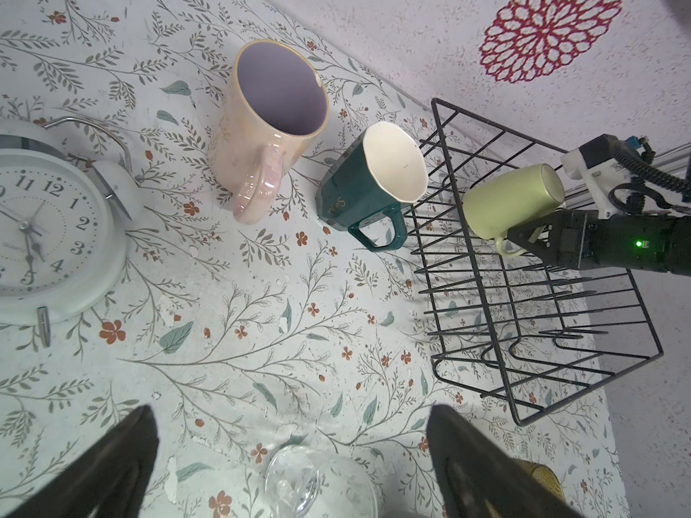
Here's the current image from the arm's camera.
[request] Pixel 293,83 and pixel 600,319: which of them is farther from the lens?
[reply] pixel 600,319
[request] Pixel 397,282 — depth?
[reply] roughly 421 millimeters
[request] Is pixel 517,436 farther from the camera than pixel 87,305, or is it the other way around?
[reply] pixel 517,436
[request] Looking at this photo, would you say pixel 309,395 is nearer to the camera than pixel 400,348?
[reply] yes
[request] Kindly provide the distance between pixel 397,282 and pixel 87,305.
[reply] roughly 351 millimeters
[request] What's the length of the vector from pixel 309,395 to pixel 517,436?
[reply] roughly 365 millimeters
